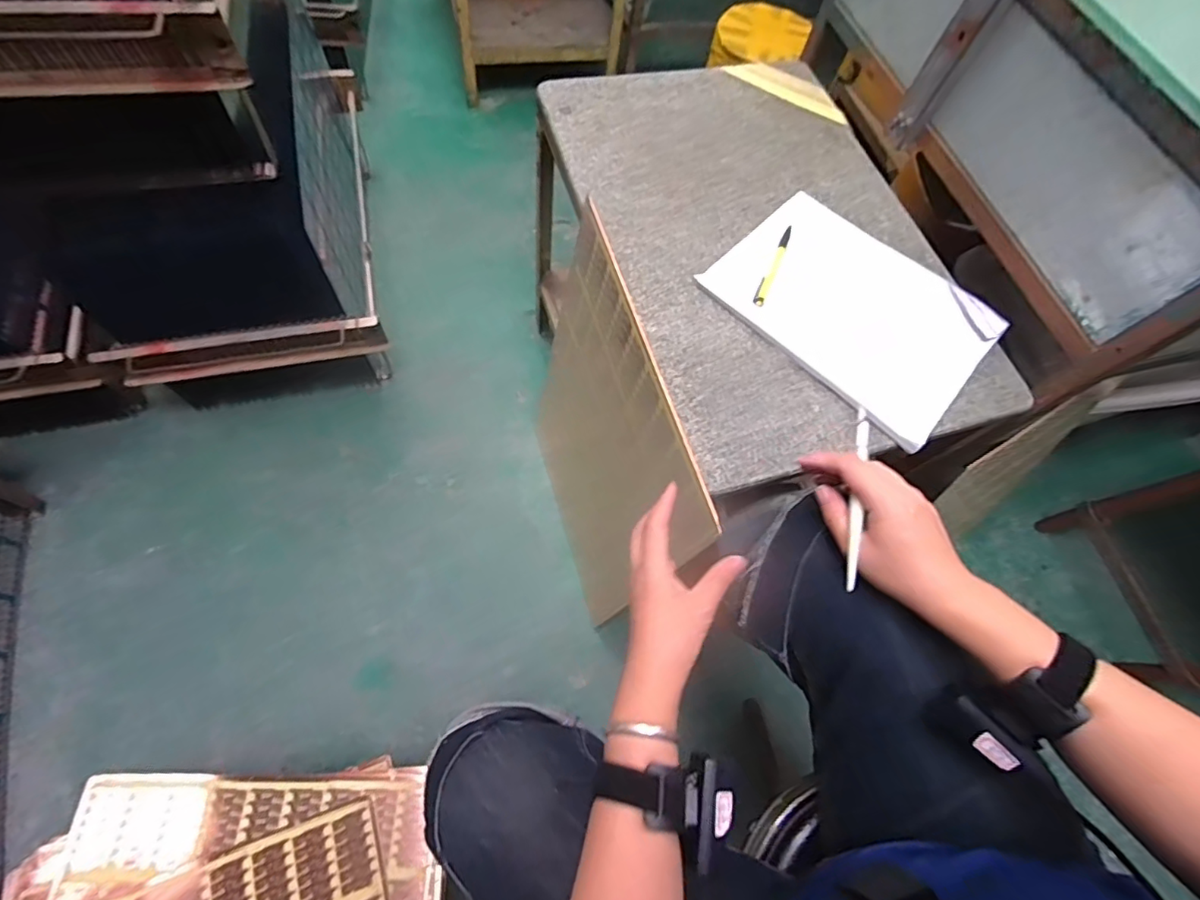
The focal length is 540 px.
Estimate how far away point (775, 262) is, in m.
0.61
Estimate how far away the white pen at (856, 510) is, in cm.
40.4
